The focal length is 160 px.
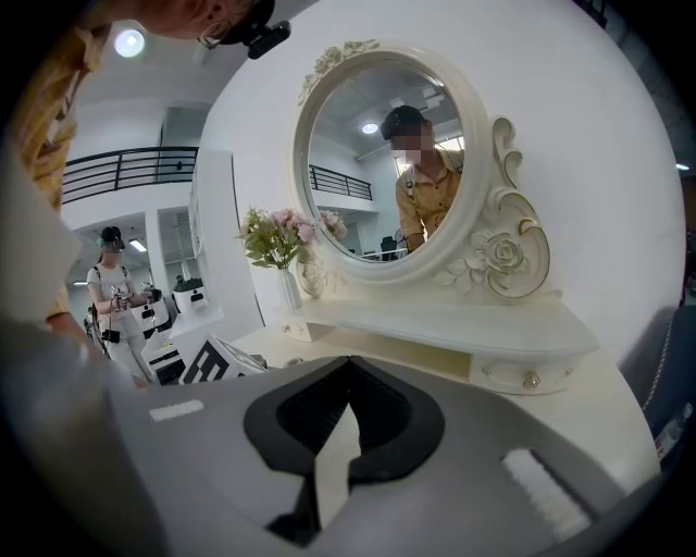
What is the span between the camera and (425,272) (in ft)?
0.993

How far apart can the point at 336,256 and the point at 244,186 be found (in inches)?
32.97

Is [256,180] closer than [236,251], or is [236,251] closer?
[256,180]

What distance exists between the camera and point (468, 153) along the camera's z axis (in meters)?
0.199

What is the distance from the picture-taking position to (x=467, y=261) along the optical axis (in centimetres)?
25.6

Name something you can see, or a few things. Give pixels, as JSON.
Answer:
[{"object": "person", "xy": [115, 294]}]

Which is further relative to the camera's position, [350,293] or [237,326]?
[237,326]

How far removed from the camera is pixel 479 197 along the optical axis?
211 millimetres

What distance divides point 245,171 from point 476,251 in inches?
44.39

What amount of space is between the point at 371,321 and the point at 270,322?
950 millimetres

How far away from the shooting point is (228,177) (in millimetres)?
878

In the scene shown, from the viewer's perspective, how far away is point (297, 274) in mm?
552

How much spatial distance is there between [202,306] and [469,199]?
2.542 meters

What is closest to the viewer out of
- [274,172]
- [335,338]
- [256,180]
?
[335,338]

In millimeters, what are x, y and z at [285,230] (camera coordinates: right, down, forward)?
(-171, -123, 412)

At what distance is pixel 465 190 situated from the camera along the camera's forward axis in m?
0.222

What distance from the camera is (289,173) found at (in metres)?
0.459

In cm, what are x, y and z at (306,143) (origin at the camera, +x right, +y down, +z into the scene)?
(-14.0, -42.9, 43.4)
